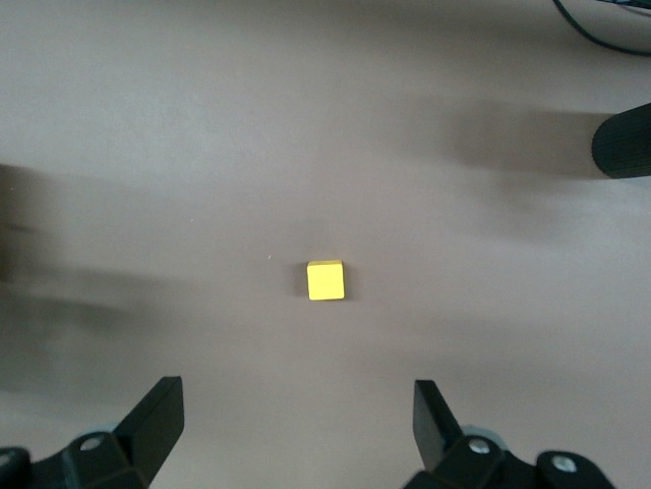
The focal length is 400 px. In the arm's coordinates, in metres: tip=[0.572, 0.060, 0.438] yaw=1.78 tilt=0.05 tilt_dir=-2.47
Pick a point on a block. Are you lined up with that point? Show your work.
Block: at (326, 280)
Spot straight below the gripper: (324, 268)
Error right in the picture: about 0.002 m
Error up in the picture: about -0.017 m
Picture right, in the arm's axes = (cos(yaw), sin(yaw)) = (cos(1.78), sin(1.78)) = (-0.208, 0.978)
Picture up, in the arm's axes = (-sin(yaw), cos(yaw)) = (-0.978, -0.208)
Move = error right * picture right + error up * picture up = 0.002 * (-0.208, 0.978) + (-0.017) * (-0.978, -0.208) = (0.016, 0.005) m
New position = tip + move = (0.572, 0.060) + (0.016, 0.005) = (0.588, 0.065) m
Distance to move = sqrt(0.016^2 + 0.005^2) = 0.017 m
Lined up (within 0.02 m)? 0.017 < 0.02, so yes
